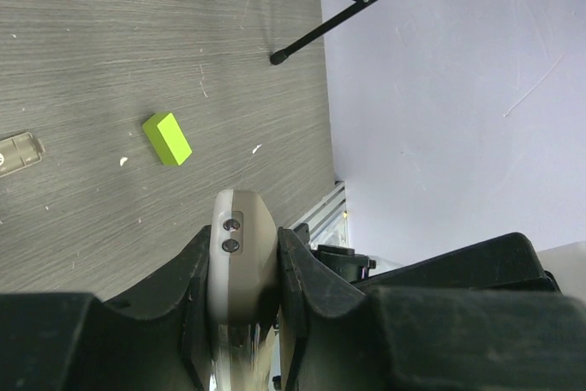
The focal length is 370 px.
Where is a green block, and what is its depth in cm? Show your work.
Position in the image: (161, 127)
Endpoints: (154, 115), (181, 163)
Apparent size = √((181 - 154)² + (163 - 115)²) = 55 px
Physical size ≈ 5.6 cm
Distance = focal length × physical size / apparent size = 370 × 5.6 / 55 = 37.7 cm
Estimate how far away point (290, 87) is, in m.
0.625
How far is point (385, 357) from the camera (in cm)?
3.4
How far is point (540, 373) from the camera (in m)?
0.030
